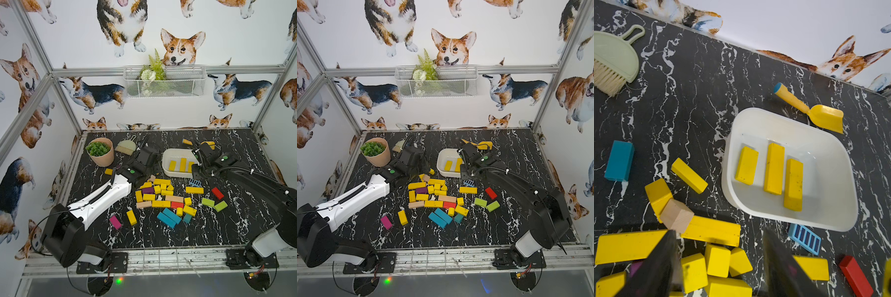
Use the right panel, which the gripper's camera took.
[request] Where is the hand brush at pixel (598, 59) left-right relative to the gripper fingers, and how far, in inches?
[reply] 8.2 in left
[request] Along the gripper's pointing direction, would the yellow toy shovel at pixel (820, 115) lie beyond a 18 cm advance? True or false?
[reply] true
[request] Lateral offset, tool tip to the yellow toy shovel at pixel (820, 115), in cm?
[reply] 24.7 cm right
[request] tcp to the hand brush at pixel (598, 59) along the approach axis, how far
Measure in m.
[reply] 0.253 m
